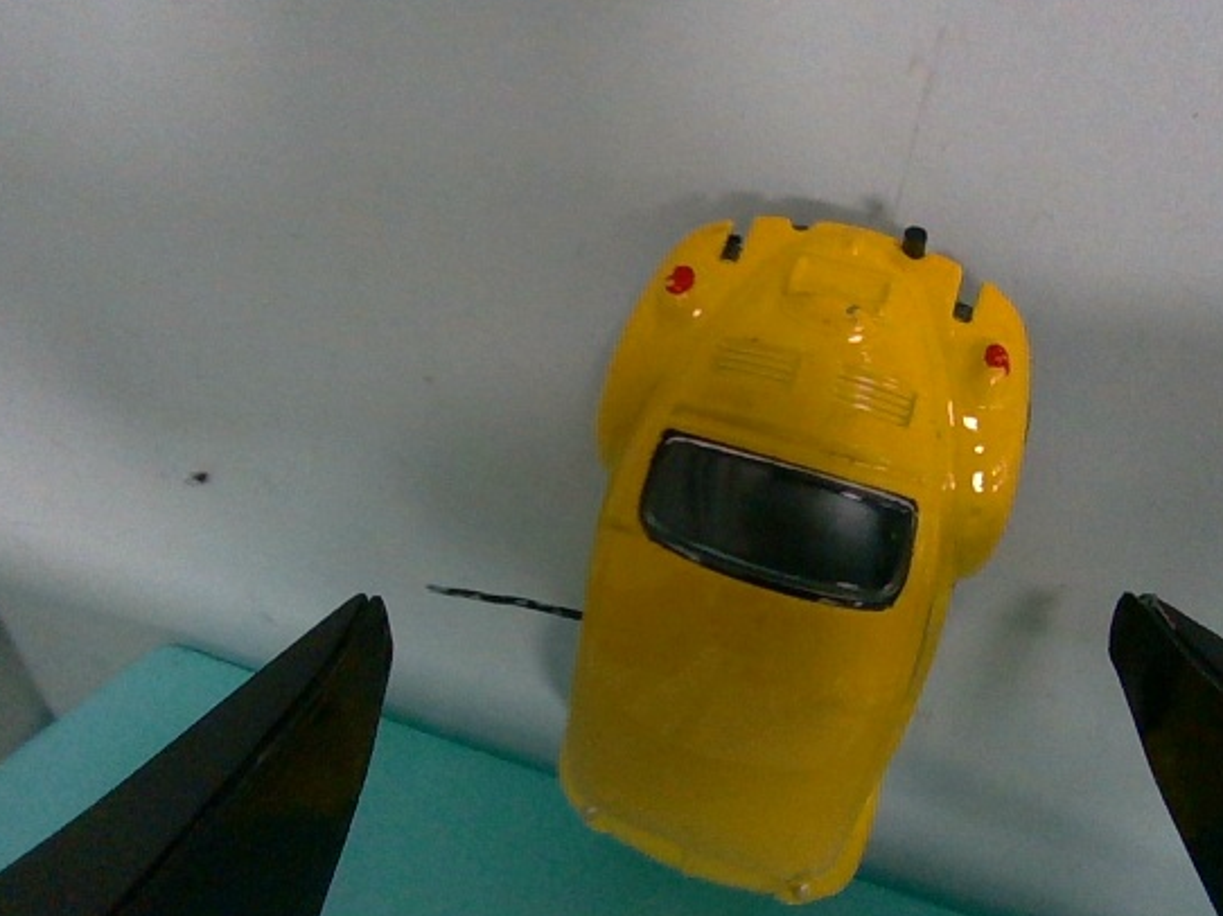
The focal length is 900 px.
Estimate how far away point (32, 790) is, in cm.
15.5
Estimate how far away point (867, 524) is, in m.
0.085
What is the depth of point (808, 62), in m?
0.099
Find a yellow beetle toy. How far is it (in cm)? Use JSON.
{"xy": [790, 605], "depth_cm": 8.7}
